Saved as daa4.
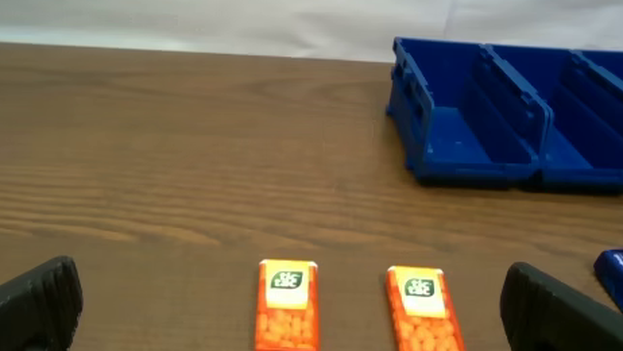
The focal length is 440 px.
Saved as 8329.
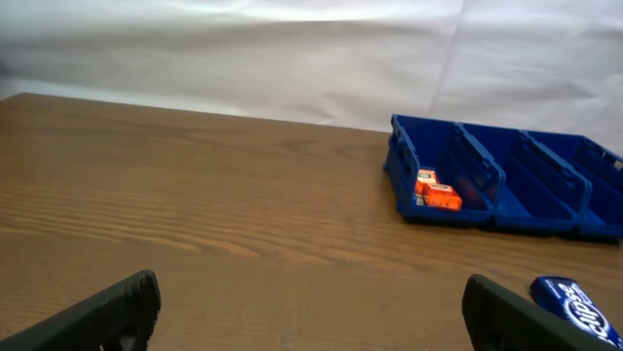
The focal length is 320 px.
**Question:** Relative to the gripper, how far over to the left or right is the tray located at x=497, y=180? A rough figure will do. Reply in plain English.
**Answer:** Close to 20 centimetres right.

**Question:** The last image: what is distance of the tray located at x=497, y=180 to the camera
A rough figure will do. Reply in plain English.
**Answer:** I'd estimate 35 centimetres.

